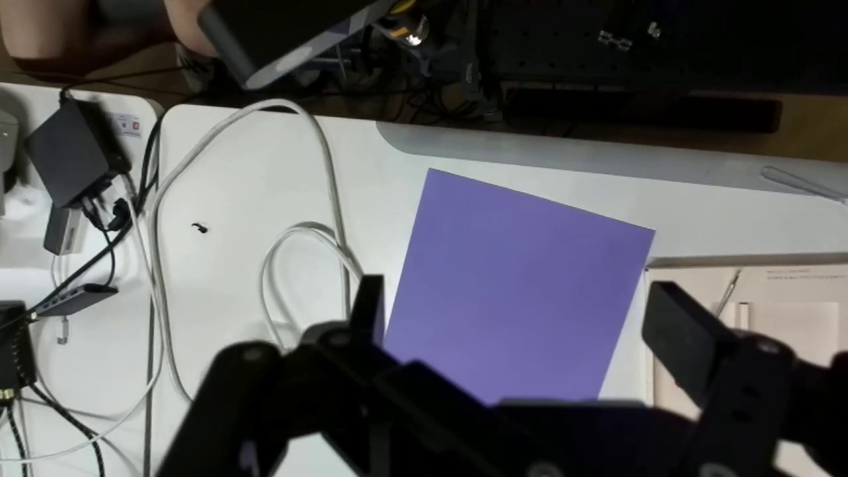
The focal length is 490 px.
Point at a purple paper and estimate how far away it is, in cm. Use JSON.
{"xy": [523, 264], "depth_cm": 55.8}
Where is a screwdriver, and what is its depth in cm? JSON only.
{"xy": [727, 291], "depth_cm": 47.9}
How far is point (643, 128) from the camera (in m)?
1.151
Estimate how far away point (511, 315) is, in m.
0.569
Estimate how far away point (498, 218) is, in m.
0.560
